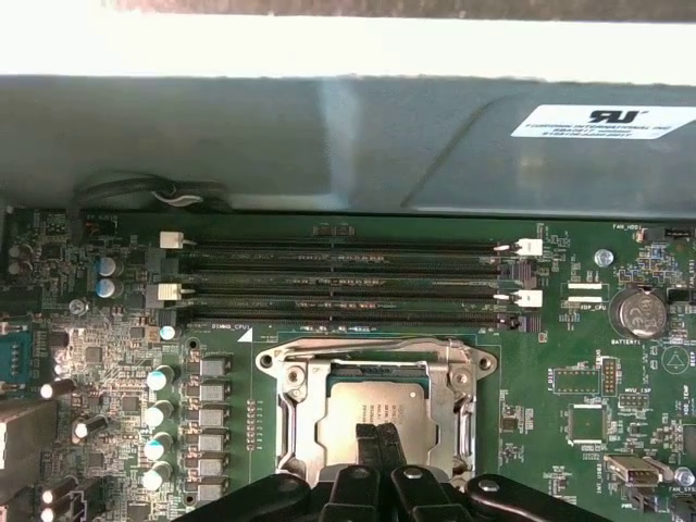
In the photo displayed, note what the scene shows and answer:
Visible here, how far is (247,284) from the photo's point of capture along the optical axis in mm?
184

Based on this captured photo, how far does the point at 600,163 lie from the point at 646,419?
0.138 metres

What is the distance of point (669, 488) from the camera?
185 millimetres

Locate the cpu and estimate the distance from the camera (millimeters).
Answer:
(375, 411), 177 millimeters

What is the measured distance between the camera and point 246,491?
10.1 cm

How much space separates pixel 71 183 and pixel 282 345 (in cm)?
9.9

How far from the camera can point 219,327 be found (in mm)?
185

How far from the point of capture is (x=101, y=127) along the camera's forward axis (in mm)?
97

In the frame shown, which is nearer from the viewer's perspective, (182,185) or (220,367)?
(182,185)

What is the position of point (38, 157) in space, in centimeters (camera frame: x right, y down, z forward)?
(-8.6, -3.0, 11.8)

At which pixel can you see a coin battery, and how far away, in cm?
(636, 313), 18.1 cm

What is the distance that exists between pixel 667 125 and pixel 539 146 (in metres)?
0.023

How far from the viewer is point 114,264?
0.582 ft

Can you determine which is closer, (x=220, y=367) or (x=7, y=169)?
(x=7, y=169)

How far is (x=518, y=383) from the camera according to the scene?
0.185m

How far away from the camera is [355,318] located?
18.4 cm

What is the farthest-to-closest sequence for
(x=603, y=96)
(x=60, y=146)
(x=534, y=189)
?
(x=534, y=189) > (x=60, y=146) > (x=603, y=96)

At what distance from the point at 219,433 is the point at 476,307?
120mm

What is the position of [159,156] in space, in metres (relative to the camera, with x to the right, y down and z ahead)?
(-0.053, -0.031, 0.120)
